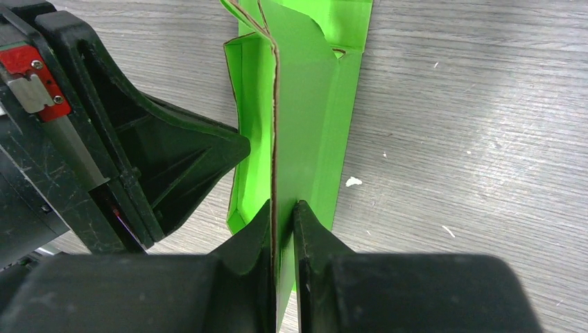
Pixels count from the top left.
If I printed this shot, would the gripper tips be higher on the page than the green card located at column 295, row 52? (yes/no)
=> No
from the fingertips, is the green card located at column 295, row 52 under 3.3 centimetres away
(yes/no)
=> No
